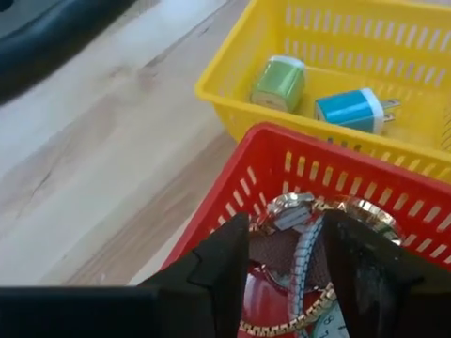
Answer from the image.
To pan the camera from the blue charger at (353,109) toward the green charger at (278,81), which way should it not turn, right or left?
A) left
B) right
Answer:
B
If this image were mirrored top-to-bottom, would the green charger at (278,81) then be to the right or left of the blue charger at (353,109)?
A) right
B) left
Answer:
B
